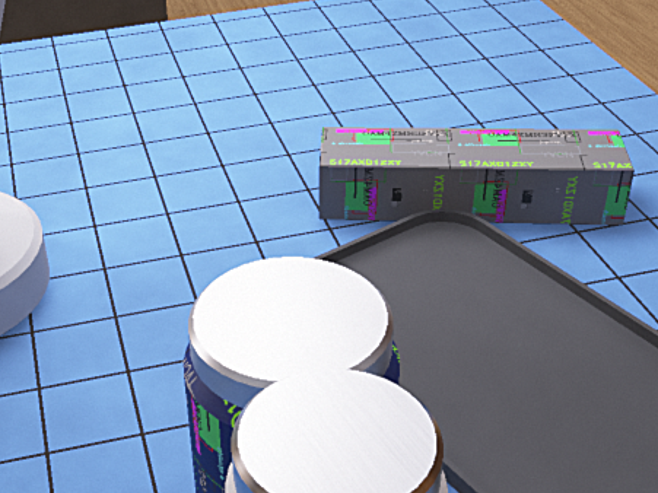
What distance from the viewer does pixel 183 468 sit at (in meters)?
0.47

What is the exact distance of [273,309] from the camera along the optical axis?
0.35 meters

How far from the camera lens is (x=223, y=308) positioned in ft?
1.15

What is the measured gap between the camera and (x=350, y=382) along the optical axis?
0.30 metres

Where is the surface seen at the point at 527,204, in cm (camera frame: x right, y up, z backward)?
(11.4, 2.4, -61.9)

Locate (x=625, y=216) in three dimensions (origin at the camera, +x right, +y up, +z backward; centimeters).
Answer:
(17.3, 1.7, -63.3)

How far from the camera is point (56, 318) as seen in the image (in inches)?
21.70

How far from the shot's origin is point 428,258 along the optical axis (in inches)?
23.34

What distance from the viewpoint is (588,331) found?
544 mm

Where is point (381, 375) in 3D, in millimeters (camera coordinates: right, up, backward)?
(17, -42, -342)

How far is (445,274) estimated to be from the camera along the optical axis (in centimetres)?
58.1

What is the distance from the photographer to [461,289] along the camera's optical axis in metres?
0.57
